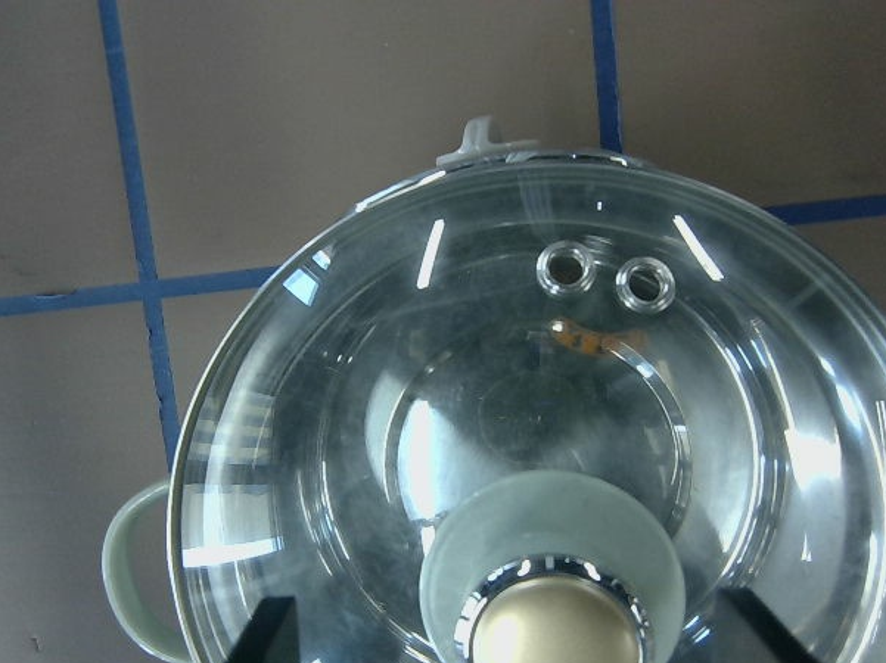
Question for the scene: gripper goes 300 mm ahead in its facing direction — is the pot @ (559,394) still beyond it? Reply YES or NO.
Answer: NO
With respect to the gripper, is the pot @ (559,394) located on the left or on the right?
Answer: right
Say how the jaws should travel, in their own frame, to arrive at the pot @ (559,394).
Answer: 34 mm right / 29 mm up / 136 mm forward
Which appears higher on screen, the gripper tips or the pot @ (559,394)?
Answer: the pot @ (559,394)
